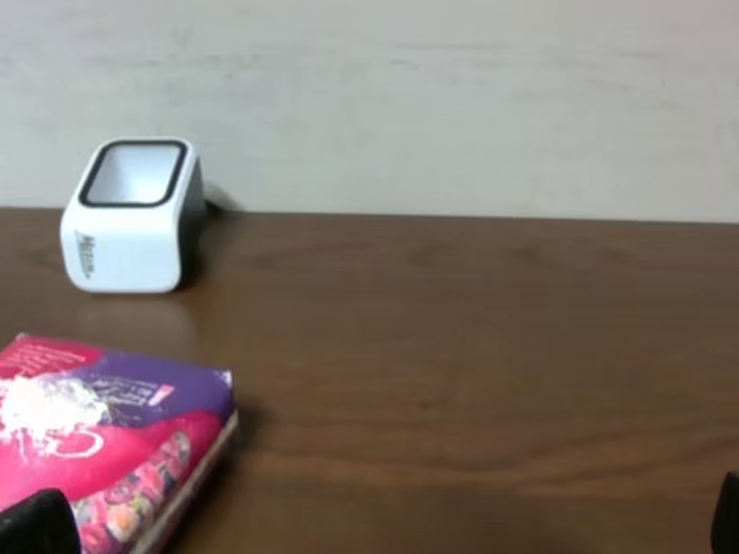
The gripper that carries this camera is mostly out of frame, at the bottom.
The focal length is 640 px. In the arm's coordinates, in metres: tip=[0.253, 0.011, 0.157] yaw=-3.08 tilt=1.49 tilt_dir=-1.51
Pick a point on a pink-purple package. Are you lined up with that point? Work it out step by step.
Pink-purple package: at (38, 457)
Spot straight below the gripper: below the image
Offset right in the image ≈ -0.140 m
Offset up in the image ≈ 0.126 m
Image right, in the arm's axes = (cos(yaw), sin(yaw)) = (cos(-3.08), sin(-3.08)) = (-0.998, -0.062)
Image up, in the arm's axes = (-sin(yaw), cos(yaw)) = (0.062, -0.998)
Move = offset right × image right + offset up × image up = -0.140 × (-0.998, -0.062) + 0.126 × (0.062, -0.998) = (0.148, -0.117) m
Target = tip + move = (0.253, 0.011) + (0.148, -0.117) = (0.401, -0.106) m
Length of the move = √(0.148² + (-0.117)²) = 0.189 m
Lined up (within 0.02 m)? 0.189 ≥ 0.02, so no
